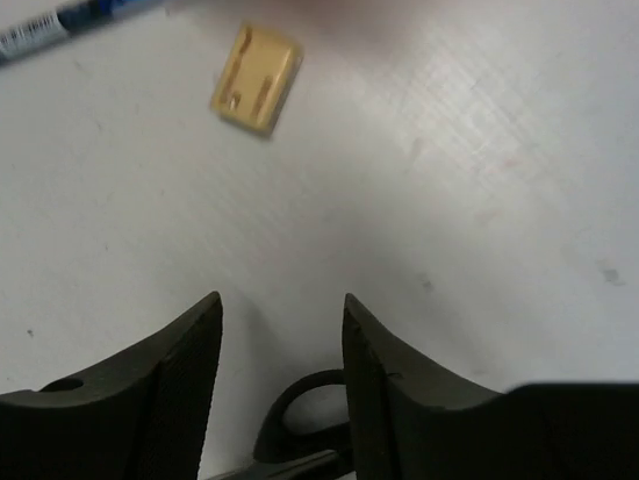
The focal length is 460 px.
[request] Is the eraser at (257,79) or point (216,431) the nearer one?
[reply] eraser at (257,79)
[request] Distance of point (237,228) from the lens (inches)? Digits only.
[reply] 7.1
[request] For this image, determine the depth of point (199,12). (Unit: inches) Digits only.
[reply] 6.7
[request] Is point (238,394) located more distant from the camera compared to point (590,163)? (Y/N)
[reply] Y
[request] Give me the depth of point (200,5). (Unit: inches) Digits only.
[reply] 6.7
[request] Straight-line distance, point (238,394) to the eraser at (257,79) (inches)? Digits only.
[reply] 4.9
